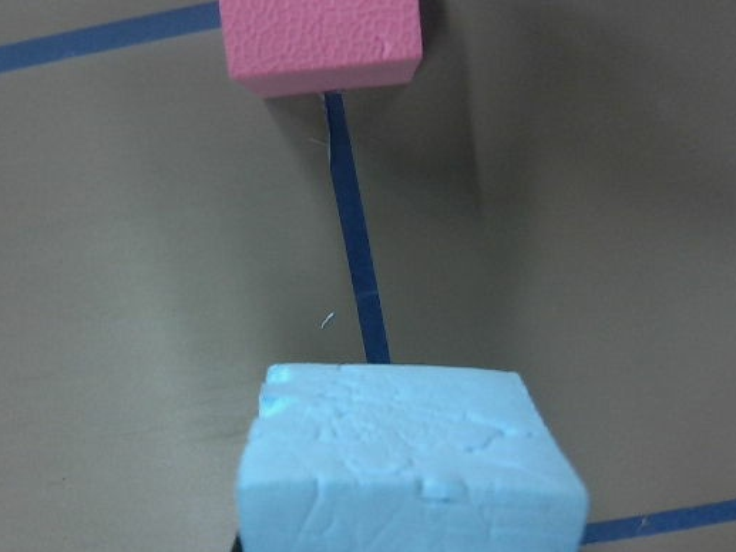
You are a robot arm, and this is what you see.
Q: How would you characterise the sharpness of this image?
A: The image is somewhat soft and lacks fine detail.
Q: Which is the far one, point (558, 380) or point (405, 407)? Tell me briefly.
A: Point (558, 380) is deeper.
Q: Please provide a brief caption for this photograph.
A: Pink and light blue blocks on a taped surface
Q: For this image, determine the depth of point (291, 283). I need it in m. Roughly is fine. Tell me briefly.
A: 0.27 m, roughly.
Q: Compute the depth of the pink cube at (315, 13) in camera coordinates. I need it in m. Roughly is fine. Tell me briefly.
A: Looks like 0.19 m.
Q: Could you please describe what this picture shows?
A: The picture shows a pink block and a light blue block resting on a greyish surface marked with dark blue lines.
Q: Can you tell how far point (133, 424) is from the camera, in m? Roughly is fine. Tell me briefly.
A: About 0.28 m.
